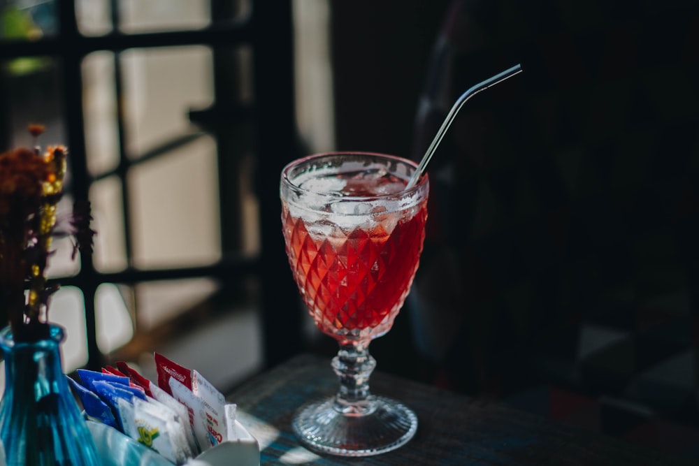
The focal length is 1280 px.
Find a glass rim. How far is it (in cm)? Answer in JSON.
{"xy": [352, 198], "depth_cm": 71.7}
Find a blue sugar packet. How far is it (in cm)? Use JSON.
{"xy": [94, 404], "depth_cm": 69.6}
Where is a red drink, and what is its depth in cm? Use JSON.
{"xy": [353, 282], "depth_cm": 74.2}
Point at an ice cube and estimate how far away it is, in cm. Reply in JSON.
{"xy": [324, 184], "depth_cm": 77.7}
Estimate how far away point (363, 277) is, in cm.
74.1
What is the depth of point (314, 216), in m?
0.730
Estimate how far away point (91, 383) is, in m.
0.696
